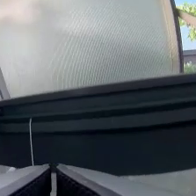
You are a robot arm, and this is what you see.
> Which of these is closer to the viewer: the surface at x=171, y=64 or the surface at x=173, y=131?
the surface at x=173, y=131
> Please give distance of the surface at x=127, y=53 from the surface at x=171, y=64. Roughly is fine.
7 in
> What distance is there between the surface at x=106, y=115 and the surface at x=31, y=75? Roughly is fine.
19 in
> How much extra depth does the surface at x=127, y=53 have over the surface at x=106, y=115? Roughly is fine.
13 in
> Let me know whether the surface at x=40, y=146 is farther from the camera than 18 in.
no
